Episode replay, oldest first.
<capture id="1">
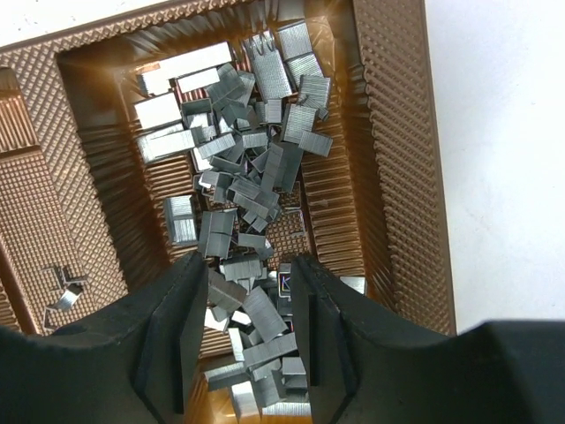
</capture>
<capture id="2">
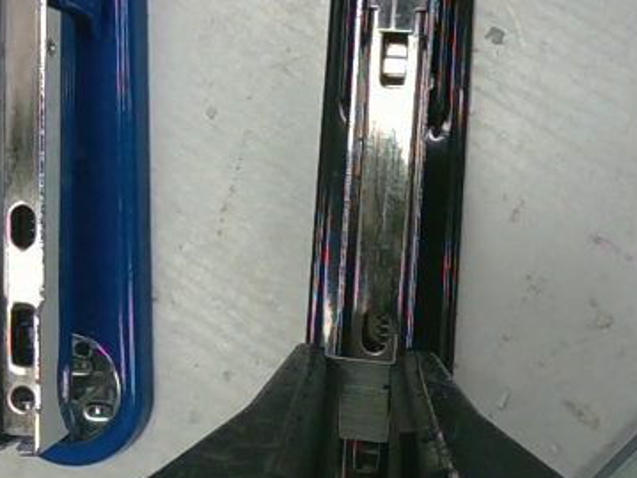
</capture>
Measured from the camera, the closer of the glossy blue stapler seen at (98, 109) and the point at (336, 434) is the point at (336, 434).
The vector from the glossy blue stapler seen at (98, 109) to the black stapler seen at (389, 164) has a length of 7.0 cm.
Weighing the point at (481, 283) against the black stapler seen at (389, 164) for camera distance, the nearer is the black stapler seen at (389, 164).
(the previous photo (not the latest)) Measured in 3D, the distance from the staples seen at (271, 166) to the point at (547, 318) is 15.8 cm.
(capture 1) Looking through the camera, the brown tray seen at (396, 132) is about 12.9 cm away.
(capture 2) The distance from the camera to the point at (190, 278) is 19.3 cm.
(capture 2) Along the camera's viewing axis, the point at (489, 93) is 17.9 cm out.
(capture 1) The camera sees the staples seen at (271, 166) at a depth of 16.5 cm.
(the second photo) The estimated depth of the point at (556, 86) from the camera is 17.7 cm.
